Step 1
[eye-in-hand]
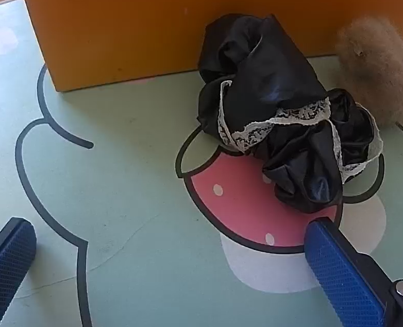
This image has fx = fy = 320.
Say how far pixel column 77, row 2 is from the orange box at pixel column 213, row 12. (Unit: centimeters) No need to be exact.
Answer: 6
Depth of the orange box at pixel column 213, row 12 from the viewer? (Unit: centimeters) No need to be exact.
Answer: 13
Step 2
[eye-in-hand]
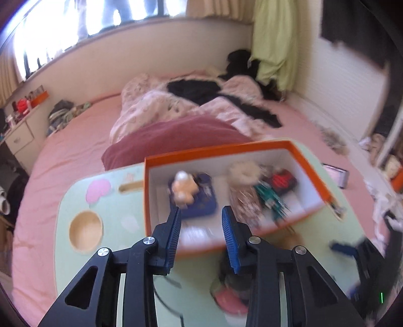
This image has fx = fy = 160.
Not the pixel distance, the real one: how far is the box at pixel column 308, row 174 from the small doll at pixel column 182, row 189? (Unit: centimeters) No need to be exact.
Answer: 19
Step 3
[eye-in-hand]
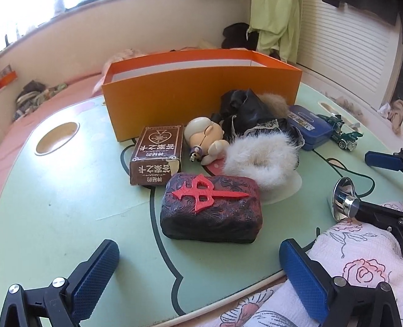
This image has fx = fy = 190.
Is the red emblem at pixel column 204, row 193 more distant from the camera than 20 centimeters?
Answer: Nope.
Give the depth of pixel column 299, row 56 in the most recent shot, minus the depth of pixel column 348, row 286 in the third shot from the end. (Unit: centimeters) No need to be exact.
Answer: 81
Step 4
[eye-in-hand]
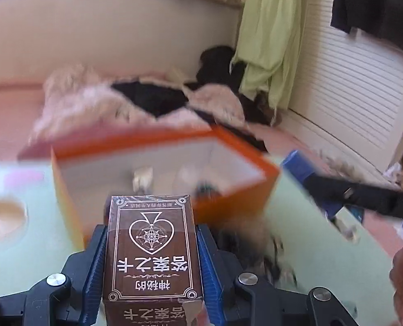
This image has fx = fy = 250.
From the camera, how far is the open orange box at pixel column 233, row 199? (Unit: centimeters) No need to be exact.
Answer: 25
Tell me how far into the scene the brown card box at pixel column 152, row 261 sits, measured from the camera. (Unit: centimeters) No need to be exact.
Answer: 9
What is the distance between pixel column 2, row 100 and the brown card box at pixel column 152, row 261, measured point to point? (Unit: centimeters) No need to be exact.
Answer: 124
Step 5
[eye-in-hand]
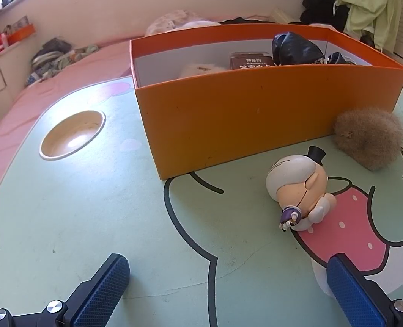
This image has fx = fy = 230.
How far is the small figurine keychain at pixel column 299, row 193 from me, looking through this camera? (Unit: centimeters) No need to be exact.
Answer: 11
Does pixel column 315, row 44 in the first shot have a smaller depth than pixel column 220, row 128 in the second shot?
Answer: Yep.
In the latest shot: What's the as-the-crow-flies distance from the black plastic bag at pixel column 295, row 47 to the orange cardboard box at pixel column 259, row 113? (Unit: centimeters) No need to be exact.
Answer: 8
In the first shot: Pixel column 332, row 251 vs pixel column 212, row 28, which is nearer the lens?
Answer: pixel column 332, row 251
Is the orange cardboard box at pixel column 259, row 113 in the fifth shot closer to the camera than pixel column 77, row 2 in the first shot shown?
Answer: Nope.
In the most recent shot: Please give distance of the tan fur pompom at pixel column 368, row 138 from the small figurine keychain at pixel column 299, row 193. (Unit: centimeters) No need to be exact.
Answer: 8
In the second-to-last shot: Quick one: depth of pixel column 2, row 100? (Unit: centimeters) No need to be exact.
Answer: 89
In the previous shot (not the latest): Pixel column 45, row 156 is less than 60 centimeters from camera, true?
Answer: Yep.
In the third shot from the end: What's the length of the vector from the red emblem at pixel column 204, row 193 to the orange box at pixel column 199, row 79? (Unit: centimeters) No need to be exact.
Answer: 12
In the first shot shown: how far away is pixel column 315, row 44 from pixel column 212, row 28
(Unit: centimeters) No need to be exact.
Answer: 7
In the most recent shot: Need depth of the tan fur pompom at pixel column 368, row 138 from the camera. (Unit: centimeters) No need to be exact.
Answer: 13
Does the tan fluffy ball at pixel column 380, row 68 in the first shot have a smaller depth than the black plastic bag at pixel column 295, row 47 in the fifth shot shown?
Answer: Yep.
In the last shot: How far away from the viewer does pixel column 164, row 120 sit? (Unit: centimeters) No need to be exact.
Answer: 12
